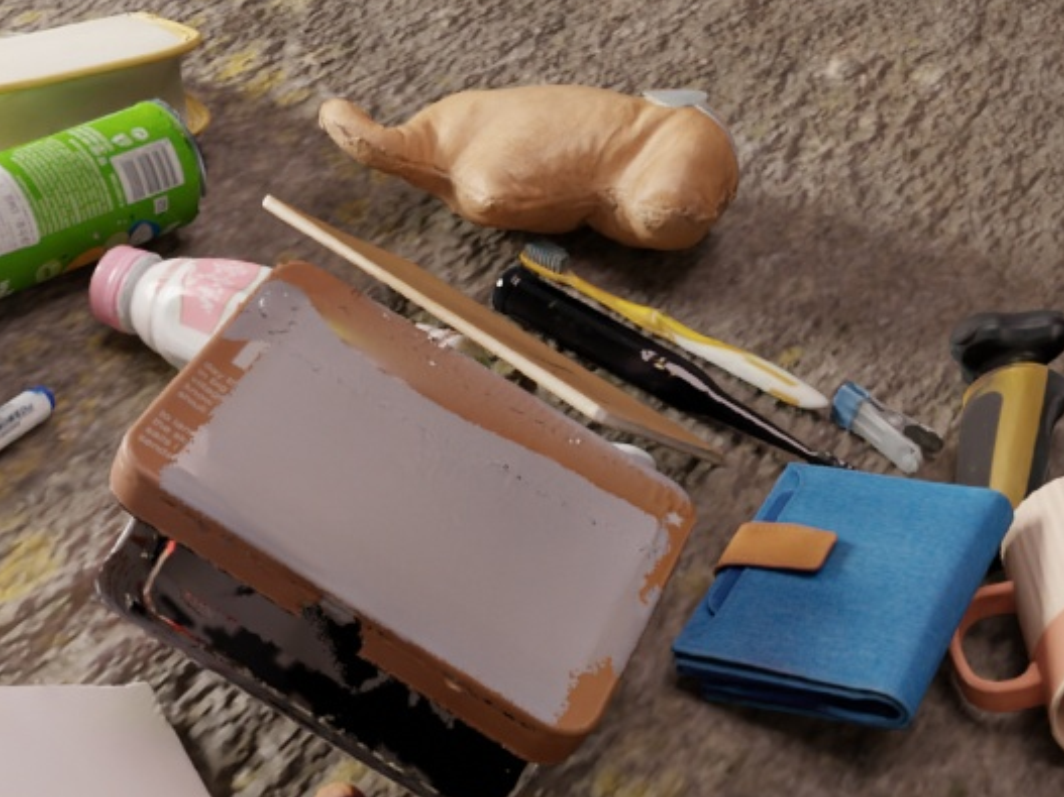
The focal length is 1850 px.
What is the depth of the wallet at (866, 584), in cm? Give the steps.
Edges: (675, 666), (1012, 507)
True span parallel to the image plane ≈ 15.7 cm
Span in pixels = √((1012 − 675)² + (666 − 507)²) = 373 px
Depth = focal length × true span / span in pixels = 1850 × 15.7 / 373 = 77.9 cm
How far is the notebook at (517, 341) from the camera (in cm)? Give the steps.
Edges: (264, 196), (709, 461)
True span parallel to the image plane ≈ 24.5 cm
Span in pixels = √((709 − 264)² + (461 − 196)²) = 518 px
Depth = focal length × true span / span in pixels = 1850 × 24.5 / 518 = 87.5 cm
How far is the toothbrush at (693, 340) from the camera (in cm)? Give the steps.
Edges: (524, 247), (825, 410)
True span parallel to the image plane ≈ 17.7 cm
Span in pixels = √((825 − 524)² + (410 − 247)²) = 342 px
Depth = focal length × true span / span in pixels = 1850 × 17.7 / 342 = 95.7 cm
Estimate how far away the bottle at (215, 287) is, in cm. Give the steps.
Edges: (88, 300), (462, 345)
True span parallel to the image plane ≈ 17.9 cm
Span in pixels = √((462 − 88)² + (345 − 300)²) = 377 px
Depth = focal length × true span / span in pixels = 1850 × 17.9 / 377 = 87.8 cm
